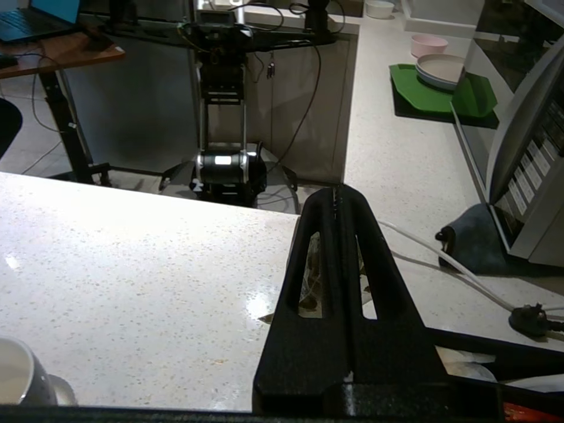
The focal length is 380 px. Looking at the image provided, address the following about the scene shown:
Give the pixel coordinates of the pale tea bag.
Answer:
[311, 277]

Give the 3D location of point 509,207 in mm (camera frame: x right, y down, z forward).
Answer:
(314, -5, 504)

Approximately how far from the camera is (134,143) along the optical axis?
1853 mm

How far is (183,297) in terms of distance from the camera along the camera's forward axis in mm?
460

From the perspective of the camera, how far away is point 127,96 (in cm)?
168.2

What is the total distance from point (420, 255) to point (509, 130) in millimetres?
209

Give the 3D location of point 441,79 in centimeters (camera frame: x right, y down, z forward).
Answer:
(40.4, -33.5, 93.5)

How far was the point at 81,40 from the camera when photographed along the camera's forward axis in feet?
4.206

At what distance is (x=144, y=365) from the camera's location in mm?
396

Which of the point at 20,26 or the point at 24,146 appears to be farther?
the point at 24,146

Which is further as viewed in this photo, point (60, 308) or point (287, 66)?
point (287, 66)

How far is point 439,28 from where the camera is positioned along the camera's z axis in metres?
1.346

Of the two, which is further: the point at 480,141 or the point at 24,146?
the point at 24,146

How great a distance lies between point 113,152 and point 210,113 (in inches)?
28.75

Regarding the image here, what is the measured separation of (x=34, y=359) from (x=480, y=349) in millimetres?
364

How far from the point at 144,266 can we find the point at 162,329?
10.2 centimetres

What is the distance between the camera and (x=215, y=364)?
397 mm

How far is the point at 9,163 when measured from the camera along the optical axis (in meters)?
2.147
